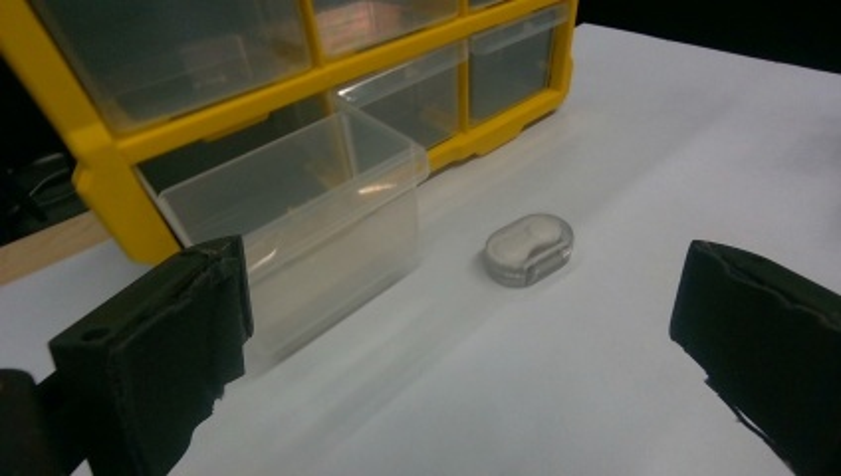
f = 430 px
> How wide does the case at column 530, row 248 measure?
[A] 2.1 cm [B] 3.0 cm [C] 4.3 cm
[C]
> When you look at this picture and think about how far things are from the camera, which would you say is nearer, the drawer at column 298, row 213 or the case at column 530, row 248?
[A] the case [B] the drawer
[B]
> Please estimate the real-world length of the case at column 530, row 248, taking its longest visible dimension.
[A] 3.4 cm [B] 6.6 cm
[B]
